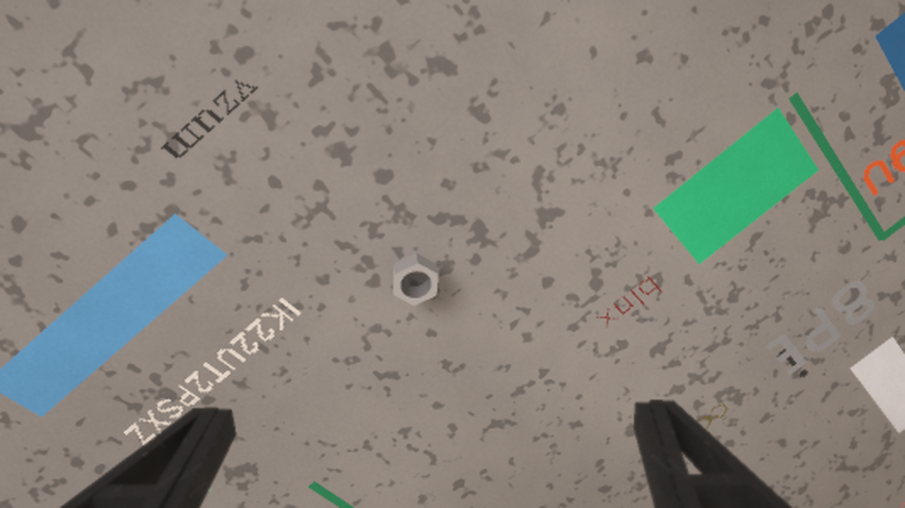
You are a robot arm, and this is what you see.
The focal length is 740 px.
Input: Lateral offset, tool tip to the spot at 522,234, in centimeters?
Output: That's 1.5 cm to the right.
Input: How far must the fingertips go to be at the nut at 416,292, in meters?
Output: The fingertips are 0.060 m from the nut at 416,292.
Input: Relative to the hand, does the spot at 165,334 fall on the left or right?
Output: For the spot at 165,334, it's left.
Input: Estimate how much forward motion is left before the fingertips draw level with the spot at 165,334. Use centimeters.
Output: Roughly 5.1 cm ahead of the tips.
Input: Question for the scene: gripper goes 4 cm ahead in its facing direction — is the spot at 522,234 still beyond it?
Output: Yes.
